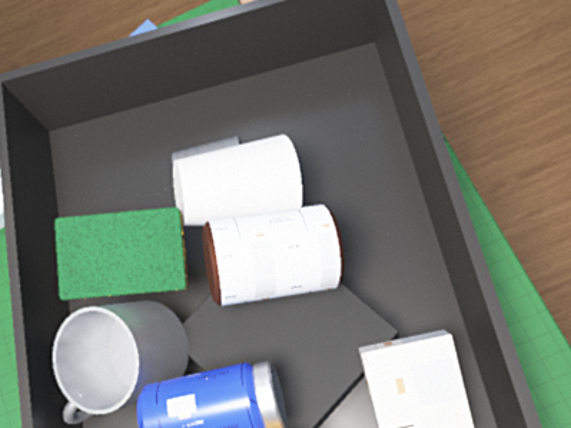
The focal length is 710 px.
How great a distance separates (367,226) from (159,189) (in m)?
0.22

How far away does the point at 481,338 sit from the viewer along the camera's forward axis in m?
0.62

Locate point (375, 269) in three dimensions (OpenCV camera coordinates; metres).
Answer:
(0.087, 0.054, 0.705)

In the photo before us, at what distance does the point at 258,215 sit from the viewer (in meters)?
0.60

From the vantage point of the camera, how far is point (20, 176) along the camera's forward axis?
0.68m

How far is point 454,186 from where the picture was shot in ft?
1.97

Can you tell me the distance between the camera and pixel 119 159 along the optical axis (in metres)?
0.77

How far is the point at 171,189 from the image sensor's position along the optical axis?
0.76 metres

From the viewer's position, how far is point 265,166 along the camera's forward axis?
636 mm

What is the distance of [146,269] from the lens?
2.030 ft

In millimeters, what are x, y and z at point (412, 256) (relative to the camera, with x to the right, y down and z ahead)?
(122, 42, 705)

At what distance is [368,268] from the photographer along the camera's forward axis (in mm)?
706

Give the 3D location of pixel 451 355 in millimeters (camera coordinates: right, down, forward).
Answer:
(136, 117, 603)
